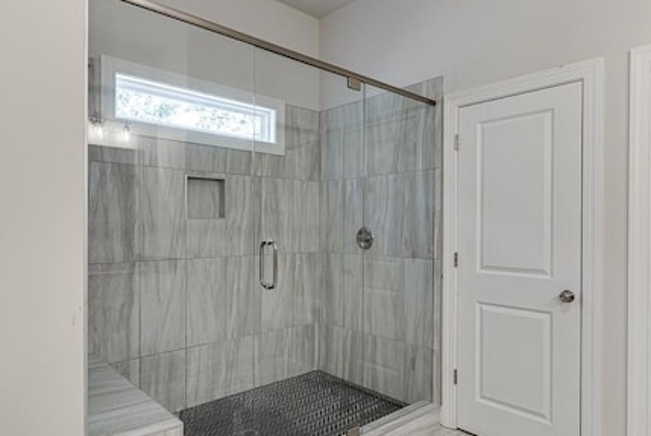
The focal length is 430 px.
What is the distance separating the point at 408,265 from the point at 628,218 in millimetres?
1314

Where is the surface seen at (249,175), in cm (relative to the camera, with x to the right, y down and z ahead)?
(-51, -28, 289)

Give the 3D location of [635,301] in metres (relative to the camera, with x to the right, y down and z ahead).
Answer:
(1.43, 0.39, 2.01)

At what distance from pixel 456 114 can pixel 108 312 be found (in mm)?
2374

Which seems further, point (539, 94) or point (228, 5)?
point (228, 5)

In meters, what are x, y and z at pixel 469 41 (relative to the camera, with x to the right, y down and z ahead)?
(0.88, -1.07, 2.68)

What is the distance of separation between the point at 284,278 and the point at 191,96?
1.37 meters

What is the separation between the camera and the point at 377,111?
3.05 meters

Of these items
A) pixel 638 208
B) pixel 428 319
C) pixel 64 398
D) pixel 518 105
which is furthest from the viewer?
pixel 428 319

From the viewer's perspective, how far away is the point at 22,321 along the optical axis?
122cm

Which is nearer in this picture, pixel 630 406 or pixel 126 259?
pixel 630 406

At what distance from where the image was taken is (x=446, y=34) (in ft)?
9.18

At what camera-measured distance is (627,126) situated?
2.06 m

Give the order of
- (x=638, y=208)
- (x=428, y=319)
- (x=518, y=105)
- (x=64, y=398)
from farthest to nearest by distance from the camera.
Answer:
(x=428, y=319)
(x=518, y=105)
(x=638, y=208)
(x=64, y=398)

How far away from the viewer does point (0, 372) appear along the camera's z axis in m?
1.19

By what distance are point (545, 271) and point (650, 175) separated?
25.8 inches

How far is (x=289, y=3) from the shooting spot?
11.4 ft

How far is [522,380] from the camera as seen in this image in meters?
2.40

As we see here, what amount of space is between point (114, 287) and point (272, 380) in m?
1.27

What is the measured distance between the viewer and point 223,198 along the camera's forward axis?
2.81 meters

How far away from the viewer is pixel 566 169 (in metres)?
2.25

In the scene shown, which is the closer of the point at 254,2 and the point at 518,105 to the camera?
the point at 518,105

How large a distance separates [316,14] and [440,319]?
2640 mm
